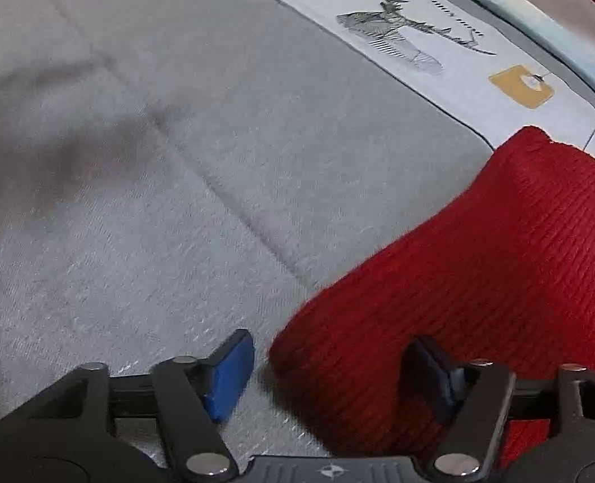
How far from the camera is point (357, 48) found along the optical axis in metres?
0.362

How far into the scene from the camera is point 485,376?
84 mm

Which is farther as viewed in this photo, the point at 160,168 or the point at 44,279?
the point at 160,168

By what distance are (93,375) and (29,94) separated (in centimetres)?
24.5

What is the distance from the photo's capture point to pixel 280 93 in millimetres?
290

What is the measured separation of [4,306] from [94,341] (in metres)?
0.050

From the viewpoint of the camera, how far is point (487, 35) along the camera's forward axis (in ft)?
1.619

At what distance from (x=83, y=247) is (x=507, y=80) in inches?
17.86

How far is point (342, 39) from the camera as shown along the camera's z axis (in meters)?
0.368

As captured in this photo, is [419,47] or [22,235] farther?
[419,47]

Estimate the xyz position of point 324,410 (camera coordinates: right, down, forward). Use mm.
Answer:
(8, 56, 133)

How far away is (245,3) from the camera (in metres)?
0.375

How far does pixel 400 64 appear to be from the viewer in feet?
1.191

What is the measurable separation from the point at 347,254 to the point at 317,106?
0.127 metres

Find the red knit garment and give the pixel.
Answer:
(535, 271)

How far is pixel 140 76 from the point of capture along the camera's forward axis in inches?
10.63

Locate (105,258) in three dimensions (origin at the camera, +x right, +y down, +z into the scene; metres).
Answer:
(-0.090, 0.008, 0.183)
